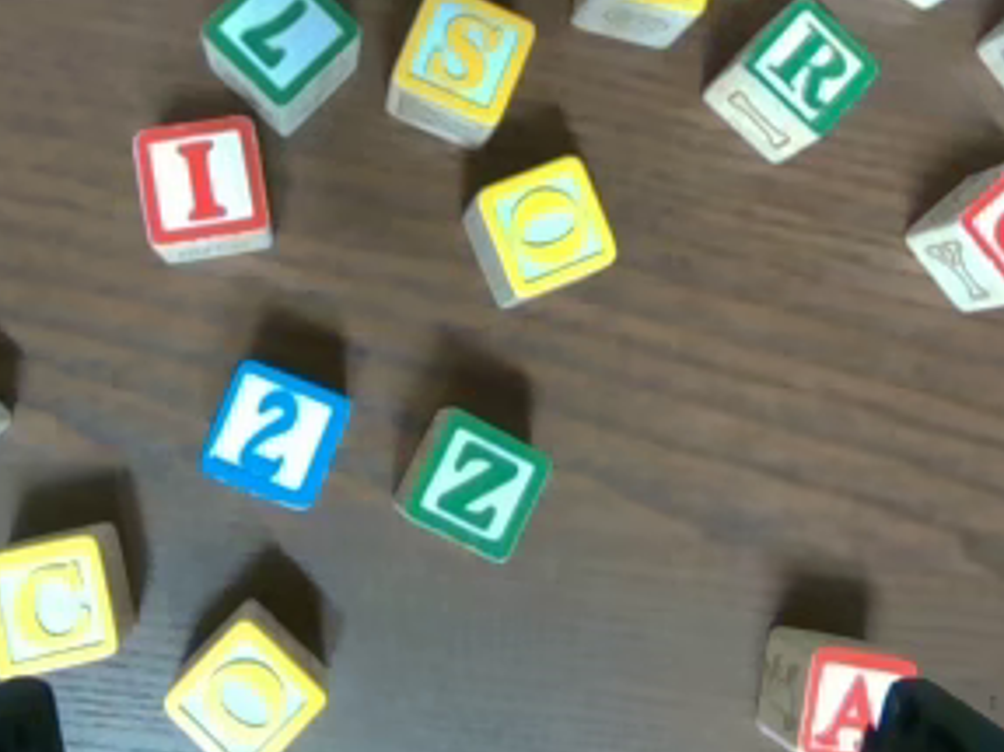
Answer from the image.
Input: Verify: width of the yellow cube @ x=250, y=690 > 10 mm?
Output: yes
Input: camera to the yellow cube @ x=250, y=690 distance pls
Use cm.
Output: 27.7
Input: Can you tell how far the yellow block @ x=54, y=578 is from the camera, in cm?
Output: 27.2
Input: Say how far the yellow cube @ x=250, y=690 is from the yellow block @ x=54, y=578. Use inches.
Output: 2.1
